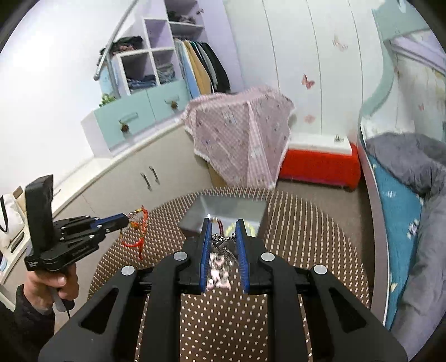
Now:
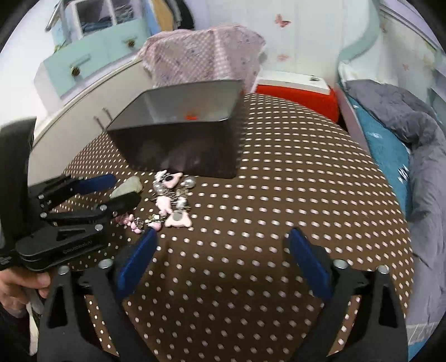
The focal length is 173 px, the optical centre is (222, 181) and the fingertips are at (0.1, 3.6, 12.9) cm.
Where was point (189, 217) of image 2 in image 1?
[229, 283]
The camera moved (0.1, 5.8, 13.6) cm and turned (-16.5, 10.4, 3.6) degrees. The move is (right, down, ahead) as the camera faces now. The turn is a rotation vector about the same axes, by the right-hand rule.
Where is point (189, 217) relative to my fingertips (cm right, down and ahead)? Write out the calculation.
Same point in image 1: (229, 283)
Lens distortion: too large to triangulate
Depth by eye ≈ 15.2 cm
Right of the camera ≈ -3.0 cm
Down from the camera ≈ 3.3 cm
Offset = (right, down, depth) - fingertips = (-3.0, 3.3, 15.2) - (0.1, 3.6, 12.9) = (-3.1, -0.3, 2.3) cm
Between the fingers? no
